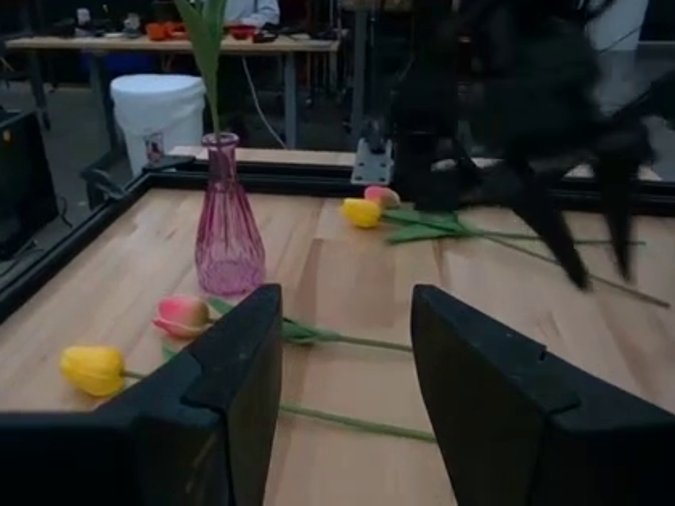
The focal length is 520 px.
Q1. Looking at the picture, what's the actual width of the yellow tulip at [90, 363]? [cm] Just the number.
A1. 4.4

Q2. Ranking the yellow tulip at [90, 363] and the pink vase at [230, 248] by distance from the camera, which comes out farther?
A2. pink vase

